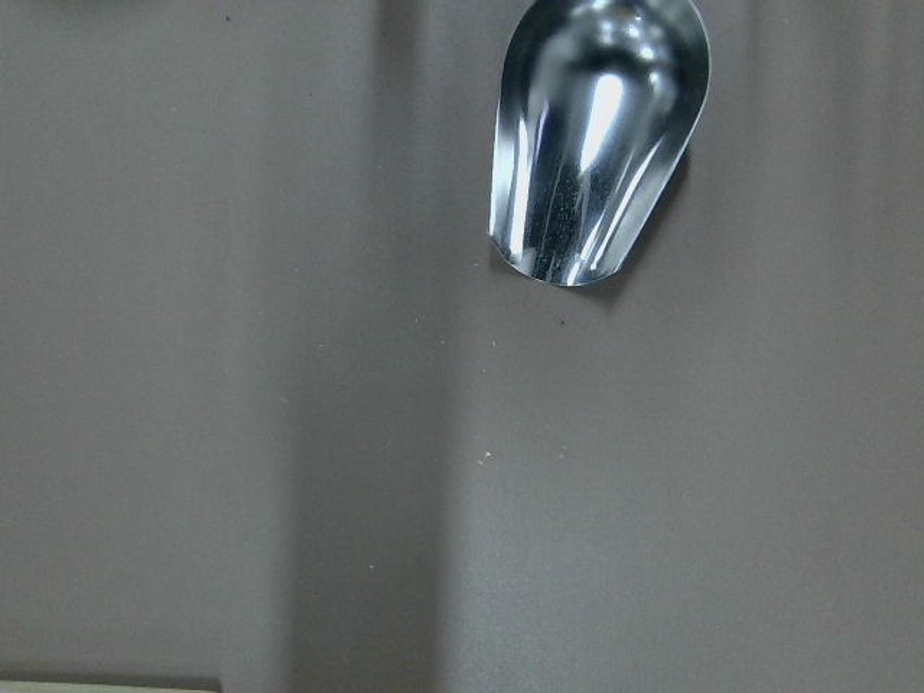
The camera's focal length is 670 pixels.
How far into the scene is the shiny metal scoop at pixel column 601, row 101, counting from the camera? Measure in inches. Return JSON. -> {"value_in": 12.8}
